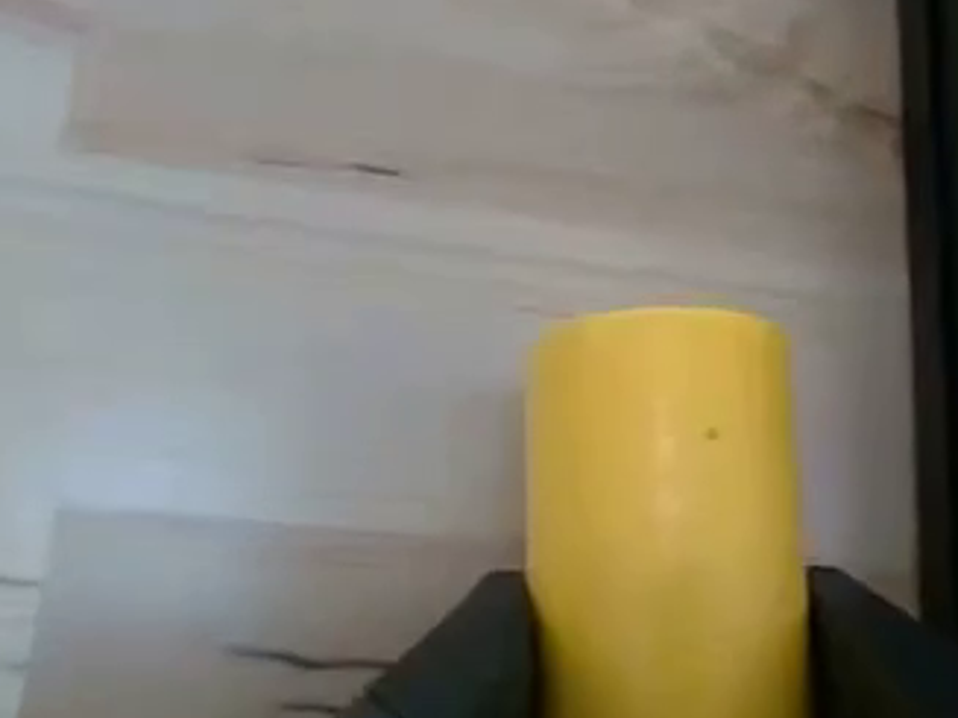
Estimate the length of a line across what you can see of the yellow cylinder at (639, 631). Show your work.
Physical size ≈ 2.5 cm
Opposite edges: (540, 632), (804, 630)
Apparent size = √((804 − 540)² + (632 − 630)²) = 264 px
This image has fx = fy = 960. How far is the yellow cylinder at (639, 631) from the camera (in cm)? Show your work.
Depth = focal length × physical size ÷ apparent size = 960 × 2.5 ÷ 264 = 9.1 cm
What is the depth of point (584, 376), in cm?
9.5
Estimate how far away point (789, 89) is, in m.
0.139
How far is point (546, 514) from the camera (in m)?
0.097
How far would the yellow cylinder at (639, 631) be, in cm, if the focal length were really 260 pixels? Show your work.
Depth = focal length × physical size ÷ apparent size = 260 × 2.5 ÷ 264 = 2.5 cm
